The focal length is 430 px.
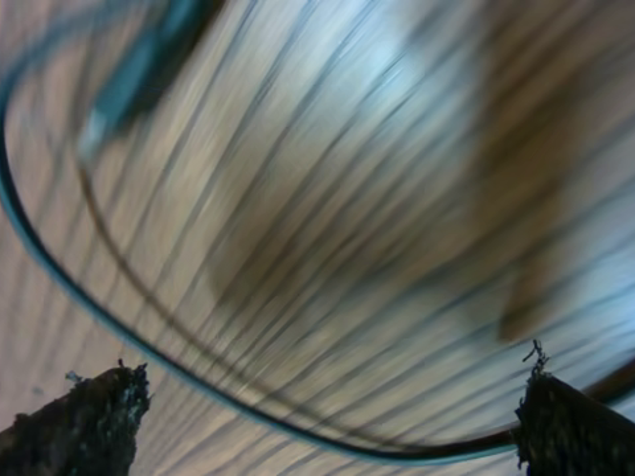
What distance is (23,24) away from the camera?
0.105 metres

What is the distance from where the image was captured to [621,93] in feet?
0.246

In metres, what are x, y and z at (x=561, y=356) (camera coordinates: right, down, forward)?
(0.059, 0.029, 0.101)

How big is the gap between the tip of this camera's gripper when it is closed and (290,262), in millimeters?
35

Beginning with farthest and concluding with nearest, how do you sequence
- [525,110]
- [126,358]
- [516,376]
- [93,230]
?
1. [126,358]
2. [93,230]
3. [516,376]
4. [525,110]

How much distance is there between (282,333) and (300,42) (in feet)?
0.252

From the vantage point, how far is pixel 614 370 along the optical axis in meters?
0.099

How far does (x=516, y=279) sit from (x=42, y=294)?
0.147 meters

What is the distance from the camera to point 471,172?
8.9 centimetres

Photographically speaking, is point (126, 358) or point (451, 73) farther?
point (126, 358)

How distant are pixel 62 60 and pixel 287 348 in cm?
9.5

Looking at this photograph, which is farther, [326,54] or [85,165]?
[85,165]

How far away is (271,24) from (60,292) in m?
0.113

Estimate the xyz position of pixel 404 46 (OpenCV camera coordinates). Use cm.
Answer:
(1.7, -3.7, 8.2)

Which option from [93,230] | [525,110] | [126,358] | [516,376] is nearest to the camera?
[525,110]

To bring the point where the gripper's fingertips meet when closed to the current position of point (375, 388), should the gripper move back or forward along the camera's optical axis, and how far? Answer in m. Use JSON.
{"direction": "forward", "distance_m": 0.028}

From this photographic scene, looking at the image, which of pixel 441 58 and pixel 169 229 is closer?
pixel 441 58

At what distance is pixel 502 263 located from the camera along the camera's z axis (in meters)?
0.095

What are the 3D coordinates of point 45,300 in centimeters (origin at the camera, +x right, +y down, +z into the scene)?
(-9.2, 2.1, 14.8)

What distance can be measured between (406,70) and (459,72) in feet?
0.033

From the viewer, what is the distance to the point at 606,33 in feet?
0.236

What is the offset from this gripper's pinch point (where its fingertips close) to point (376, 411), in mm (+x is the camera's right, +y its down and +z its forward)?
(14, 17, 32)

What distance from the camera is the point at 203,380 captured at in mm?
143

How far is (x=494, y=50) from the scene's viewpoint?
0.078 meters

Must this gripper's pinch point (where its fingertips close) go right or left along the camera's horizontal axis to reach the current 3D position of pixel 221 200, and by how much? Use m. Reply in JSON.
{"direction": "left", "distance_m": 0.028}

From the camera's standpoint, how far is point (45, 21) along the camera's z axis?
0.103 m

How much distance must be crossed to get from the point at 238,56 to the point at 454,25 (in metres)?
0.045
